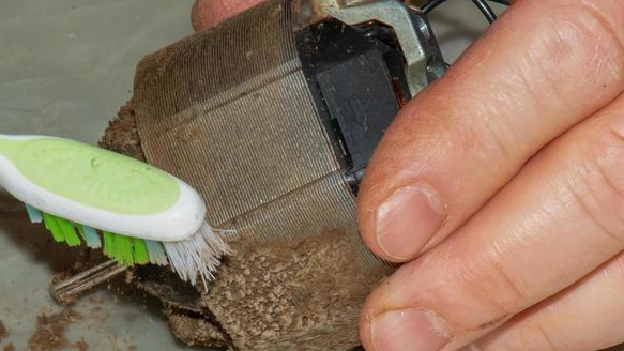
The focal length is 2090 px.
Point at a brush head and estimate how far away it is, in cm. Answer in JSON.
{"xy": [145, 252], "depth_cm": 32.8}
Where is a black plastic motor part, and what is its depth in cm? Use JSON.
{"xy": [359, 84], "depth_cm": 32.4}
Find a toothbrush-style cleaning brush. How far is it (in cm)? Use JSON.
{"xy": [9, 162], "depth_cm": 32.4}
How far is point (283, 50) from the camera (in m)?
0.324
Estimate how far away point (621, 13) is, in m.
0.316
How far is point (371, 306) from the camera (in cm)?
33.4
